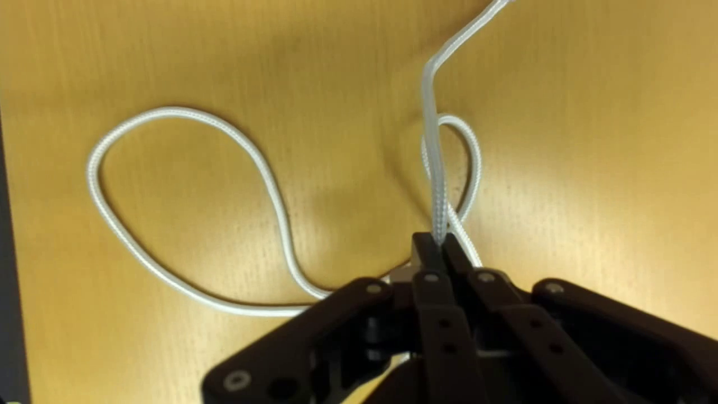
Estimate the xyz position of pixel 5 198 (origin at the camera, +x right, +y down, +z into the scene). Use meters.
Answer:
(-0.211, -0.004, 0.245)

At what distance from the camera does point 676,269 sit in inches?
10.47

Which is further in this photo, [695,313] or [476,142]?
[695,313]

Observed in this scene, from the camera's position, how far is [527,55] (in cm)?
24.5

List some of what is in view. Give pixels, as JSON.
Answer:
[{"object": "looped rope", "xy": [437, 169]}]

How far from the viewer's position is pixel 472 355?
0.087 meters

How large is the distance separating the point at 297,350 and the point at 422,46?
20.0cm

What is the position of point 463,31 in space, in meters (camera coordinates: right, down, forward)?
(0.060, -0.101, 0.240)

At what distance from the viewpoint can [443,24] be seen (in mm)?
240

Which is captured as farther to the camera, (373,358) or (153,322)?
(153,322)

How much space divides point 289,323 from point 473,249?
176mm

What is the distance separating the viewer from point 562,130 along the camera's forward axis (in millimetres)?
251

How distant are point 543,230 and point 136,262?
0.835 feet

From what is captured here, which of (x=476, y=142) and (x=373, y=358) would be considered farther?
(x=476, y=142)

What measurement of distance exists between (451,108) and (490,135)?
0.096 feet

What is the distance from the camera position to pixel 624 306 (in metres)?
0.113

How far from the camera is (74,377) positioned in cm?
26.3

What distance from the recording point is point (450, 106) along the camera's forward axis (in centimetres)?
24.6
